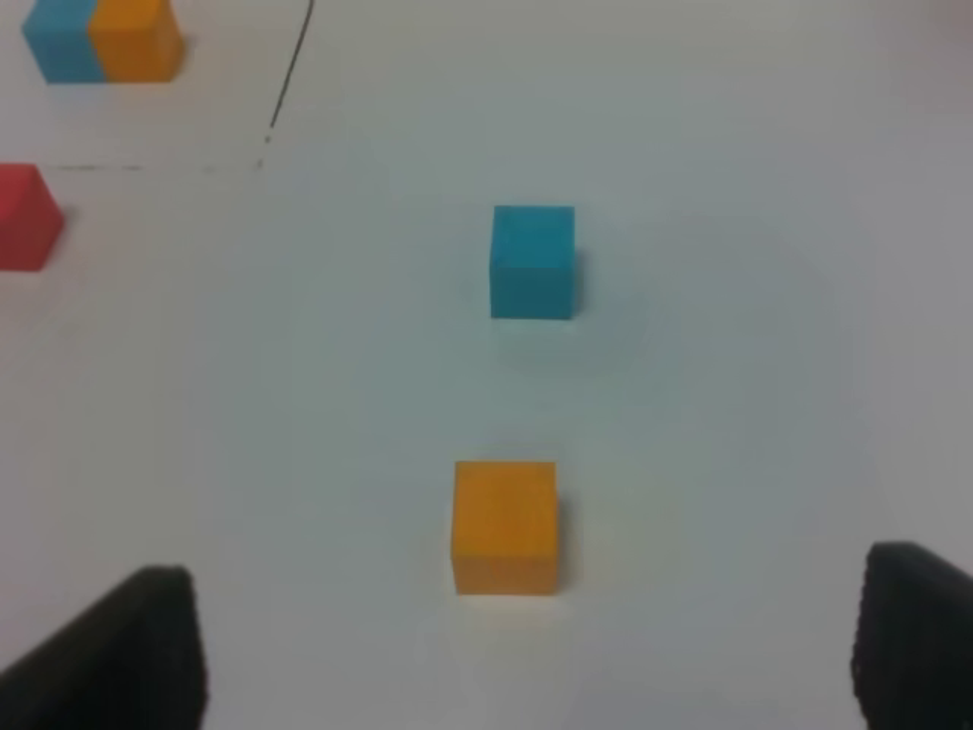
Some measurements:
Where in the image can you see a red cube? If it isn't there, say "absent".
(28, 218)
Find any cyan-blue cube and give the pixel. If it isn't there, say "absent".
(532, 263)
